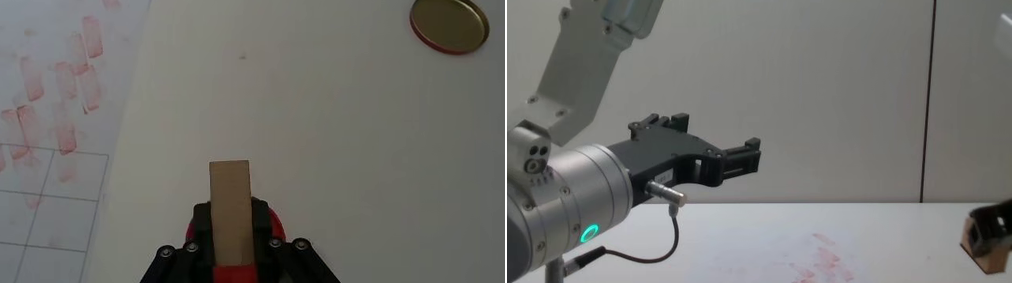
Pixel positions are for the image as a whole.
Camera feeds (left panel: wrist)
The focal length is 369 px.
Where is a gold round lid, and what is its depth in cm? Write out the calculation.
Position in the image: (448, 21)
Edge pixels: (412, 4), (486, 41)
Apparent span = √((486 − 412)² + (41 − 4)²) = 83 px
Actual span ≈ 6.7 cm
Depth = focal length × actual span ÷ apparent span = 369 × 6.7 ÷ 83 = 29.8 cm
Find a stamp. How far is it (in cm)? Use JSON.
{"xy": [231, 208], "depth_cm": 16.3}
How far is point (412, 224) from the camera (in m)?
0.25
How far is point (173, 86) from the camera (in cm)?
28.7
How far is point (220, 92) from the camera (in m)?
0.29
